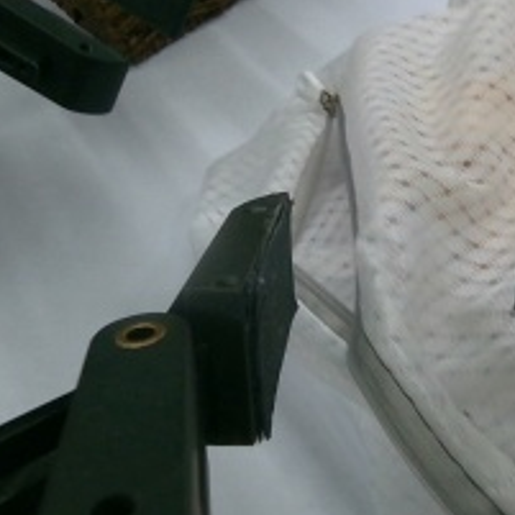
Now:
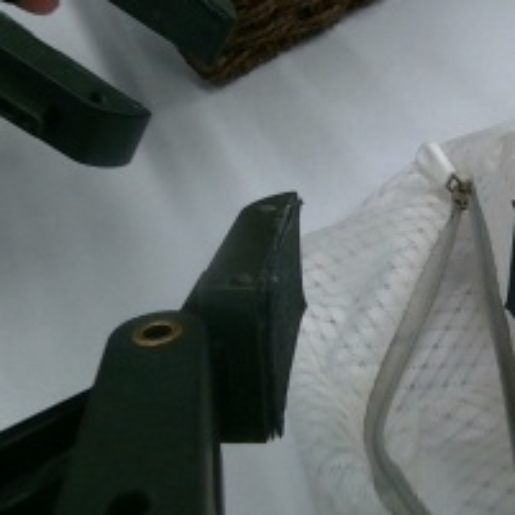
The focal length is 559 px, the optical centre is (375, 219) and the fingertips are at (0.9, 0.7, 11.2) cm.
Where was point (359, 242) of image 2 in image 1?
[260, 156]
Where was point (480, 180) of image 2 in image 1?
[342, 90]
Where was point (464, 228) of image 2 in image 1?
[335, 132]
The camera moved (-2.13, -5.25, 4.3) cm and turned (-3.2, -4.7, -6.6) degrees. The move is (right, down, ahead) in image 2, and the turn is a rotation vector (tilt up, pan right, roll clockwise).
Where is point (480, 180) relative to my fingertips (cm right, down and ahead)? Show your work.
Match in image 1: (342, 90)
Lens distortion: small
With the camera's turn undone = (342, 90) rotated by (3.2, 4.7, 6.6) degrees = (405, 56)
Shift in y = 56 − 180 = -124 px
Pixels from centre = 56 − 219 = -163 px
Depth = (focal length × move down − pixels from centre × move ahead) ÷ shift = (559 × (-5.25) − (-163) × 4.3) ÷ (-124) = (-2934.75 − (-700.9)) ÷ (-124) = -2233.85 ÷ (-124) = 18.0 cm
Right of the camera = (x − centre x) × depth ÷ focal length = (480 − 375) × 18.0 ÷ 559 = 3.4 cm
Down from the camera = (y − centre y) × depth ÷ focal length = (180 − 219) × 18.0 ÷ 559 = -1.3 cm
Offset = (right, down, depth) − fingertips = (3.4, -1.3, 18.0) − (0.9, 0.7, 11.2) = (2.5, -2.0, 6.8) cm
Between the fingers? no
